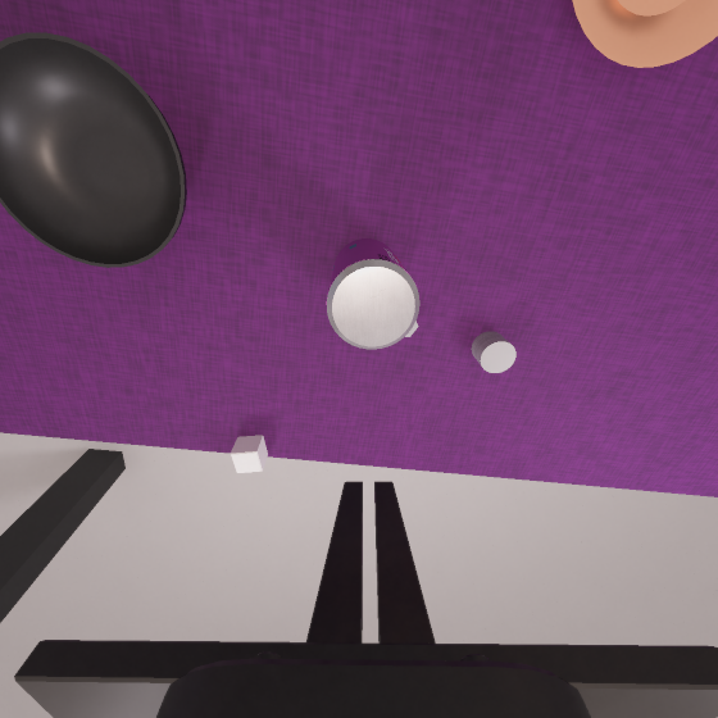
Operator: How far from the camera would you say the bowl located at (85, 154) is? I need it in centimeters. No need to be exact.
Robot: Roughly 29 centimeters.
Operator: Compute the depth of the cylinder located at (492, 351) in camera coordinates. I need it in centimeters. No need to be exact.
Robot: It's roughly 35 centimeters from the lens.
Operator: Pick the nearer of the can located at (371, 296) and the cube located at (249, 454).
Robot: The can is in front.
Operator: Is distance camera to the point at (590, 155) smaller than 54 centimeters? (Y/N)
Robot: Y
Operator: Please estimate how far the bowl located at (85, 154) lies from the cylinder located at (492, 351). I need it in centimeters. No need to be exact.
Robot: Looks like 42 centimeters.
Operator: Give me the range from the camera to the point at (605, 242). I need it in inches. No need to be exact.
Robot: It's 13 inches away.
